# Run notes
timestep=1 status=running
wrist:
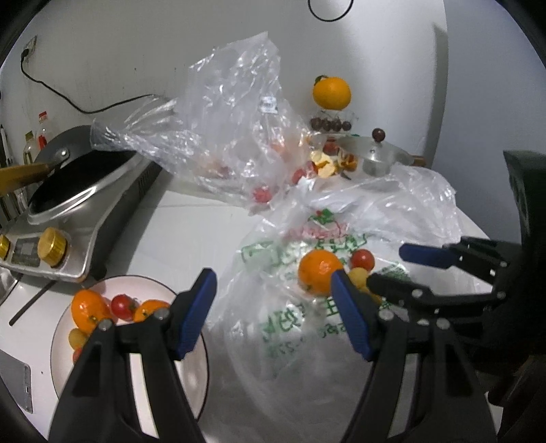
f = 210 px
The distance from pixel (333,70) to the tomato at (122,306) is 70 cm.
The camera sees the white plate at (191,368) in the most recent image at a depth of 12 cm.
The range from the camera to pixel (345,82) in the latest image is 41 cm.
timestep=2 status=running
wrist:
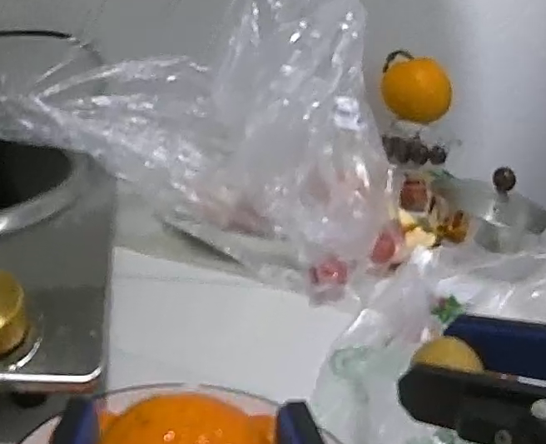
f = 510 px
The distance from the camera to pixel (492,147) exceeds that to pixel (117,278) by 46 cm.
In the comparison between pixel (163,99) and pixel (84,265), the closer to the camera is pixel (84,265).
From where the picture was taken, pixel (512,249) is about 50 cm away.
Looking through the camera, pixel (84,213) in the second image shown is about 33 cm away.
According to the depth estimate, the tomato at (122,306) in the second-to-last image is 15 cm from the camera.
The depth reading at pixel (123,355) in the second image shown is 32 cm.
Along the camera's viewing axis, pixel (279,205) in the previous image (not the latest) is 25 cm out.
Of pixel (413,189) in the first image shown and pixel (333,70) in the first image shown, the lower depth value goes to pixel (413,189) in the first image shown.
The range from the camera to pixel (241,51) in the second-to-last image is 23 cm.
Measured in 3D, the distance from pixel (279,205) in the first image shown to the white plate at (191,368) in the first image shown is 20 cm.
